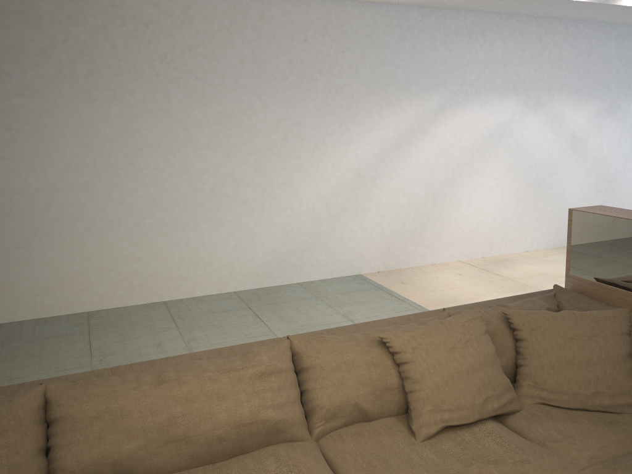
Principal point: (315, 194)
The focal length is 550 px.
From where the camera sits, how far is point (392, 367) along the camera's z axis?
1.95m

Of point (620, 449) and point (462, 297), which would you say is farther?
point (462, 297)

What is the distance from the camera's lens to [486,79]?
5527 mm

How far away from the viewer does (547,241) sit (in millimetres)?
6122

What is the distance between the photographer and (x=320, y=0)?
4.72m

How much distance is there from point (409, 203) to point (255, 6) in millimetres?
2315

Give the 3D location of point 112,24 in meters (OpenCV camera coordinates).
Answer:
(-1.53, -1.27, 4.08)

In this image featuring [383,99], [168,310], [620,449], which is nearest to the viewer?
[620,449]

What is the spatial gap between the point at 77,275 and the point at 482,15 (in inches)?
174

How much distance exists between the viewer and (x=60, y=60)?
3.97m

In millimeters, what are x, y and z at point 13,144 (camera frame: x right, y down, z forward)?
(-2167, -354, 3914)

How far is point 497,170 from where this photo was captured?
572 cm

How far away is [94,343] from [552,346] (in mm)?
2873

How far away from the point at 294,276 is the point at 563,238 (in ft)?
10.8

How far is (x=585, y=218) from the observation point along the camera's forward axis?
258 cm

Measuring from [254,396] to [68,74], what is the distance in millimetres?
3170

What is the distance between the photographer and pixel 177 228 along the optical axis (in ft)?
14.6

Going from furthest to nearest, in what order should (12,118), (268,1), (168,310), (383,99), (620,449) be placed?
(383,99) → (268,1) → (168,310) → (12,118) → (620,449)

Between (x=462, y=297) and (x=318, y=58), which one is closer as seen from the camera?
(x=462, y=297)

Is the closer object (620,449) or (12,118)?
(620,449)

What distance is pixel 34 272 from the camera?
406 cm

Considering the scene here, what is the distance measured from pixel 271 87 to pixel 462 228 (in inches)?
97.4

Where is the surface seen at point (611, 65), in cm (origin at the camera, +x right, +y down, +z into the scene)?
(336, -146, 620)
